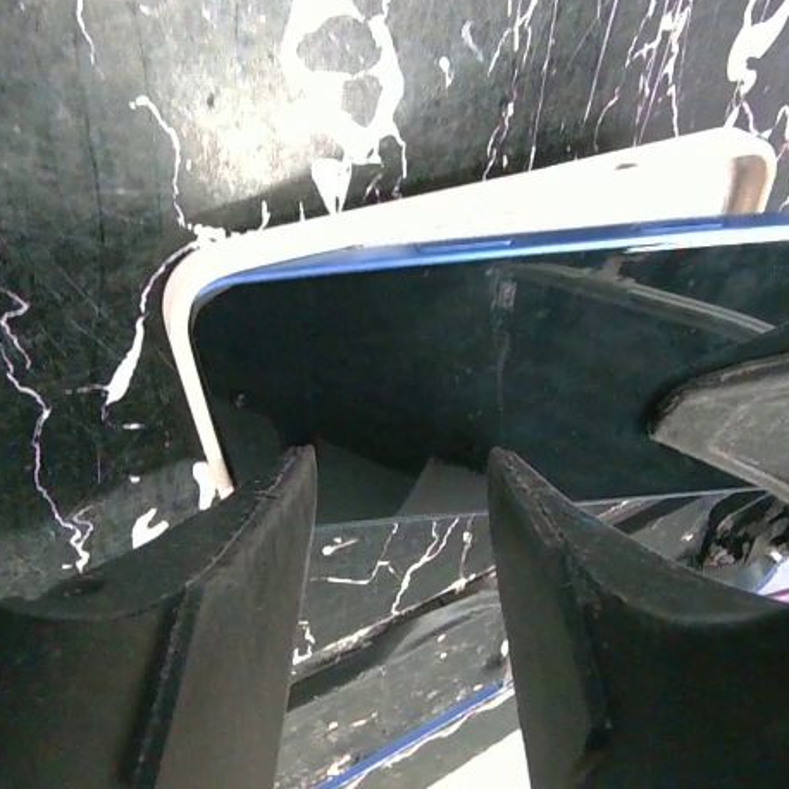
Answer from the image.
**Question:** In a straight line, how far is the phone at (x=407, y=359) from the fingertips?
**Answer:** 3 cm

